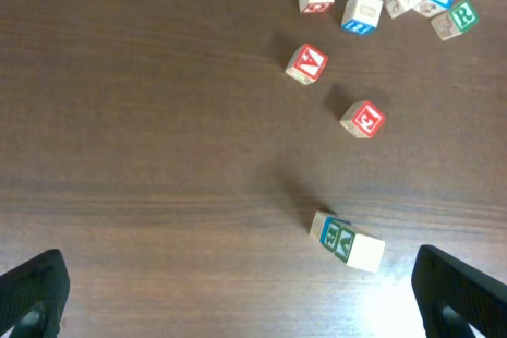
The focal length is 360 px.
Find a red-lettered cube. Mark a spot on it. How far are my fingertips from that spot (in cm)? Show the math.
Where the fingertips would meet: pixel (239, 267), depth: about 9.5 cm
Red-lettered cube: pixel (309, 61), depth: about 37.3 cm
Ahead = object depth - fingertip depth = 37.3 - 9.5 = 27.8 cm
Right of the fingertips: about 7.0 cm
Down from the fingertips: about -11.9 cm
Straight-line distance = sqrt(ahead^2 + right^2 + down^2) = sqrt(27.8^2 + 7.0^2 + (-11.9)^2) = 31.0 cm
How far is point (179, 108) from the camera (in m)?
0.382
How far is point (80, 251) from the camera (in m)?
0.367
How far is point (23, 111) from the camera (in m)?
0.357
